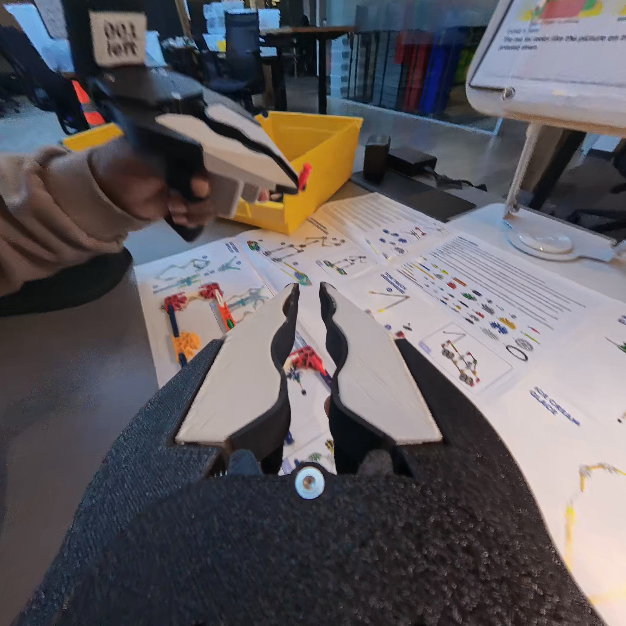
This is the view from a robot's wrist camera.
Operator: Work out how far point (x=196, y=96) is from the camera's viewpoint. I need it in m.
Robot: 0.201 m
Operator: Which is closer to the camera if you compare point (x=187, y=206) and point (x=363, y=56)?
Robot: Point (x=187, y=206)
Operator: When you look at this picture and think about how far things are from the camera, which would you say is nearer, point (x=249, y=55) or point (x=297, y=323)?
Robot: Point (x=297, y=323)
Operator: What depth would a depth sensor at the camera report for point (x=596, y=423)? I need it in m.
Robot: 0.201 m
